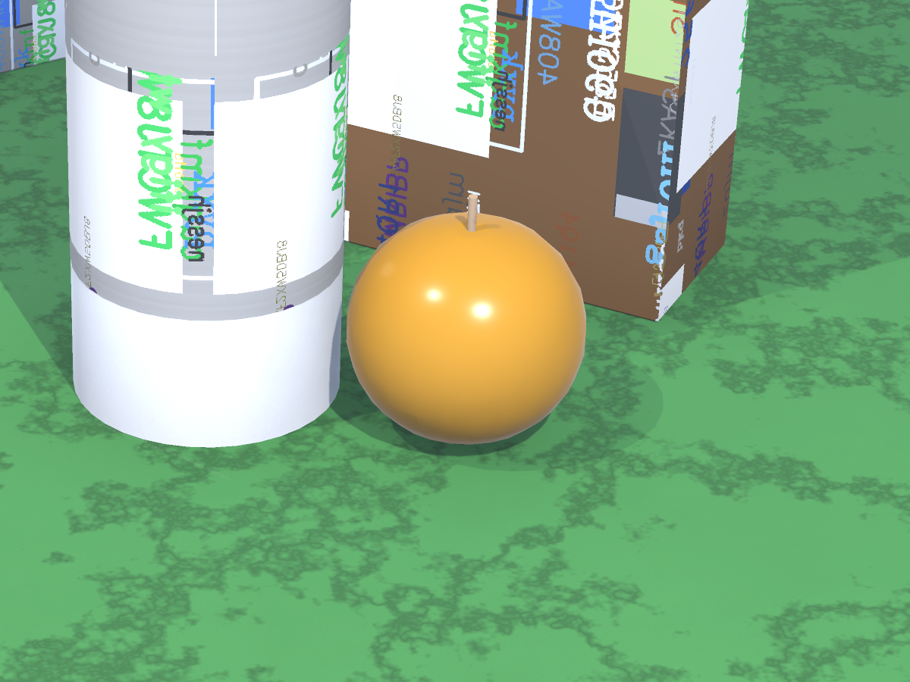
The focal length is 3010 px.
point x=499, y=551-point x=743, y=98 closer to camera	point x=499, y=551
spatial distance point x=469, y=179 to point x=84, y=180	0.144 m
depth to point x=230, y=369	0.816 m
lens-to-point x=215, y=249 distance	0.797 m
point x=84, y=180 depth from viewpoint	0.806 m
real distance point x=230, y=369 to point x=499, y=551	0.091 m
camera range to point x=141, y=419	0.827 m
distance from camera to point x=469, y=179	0.906 m
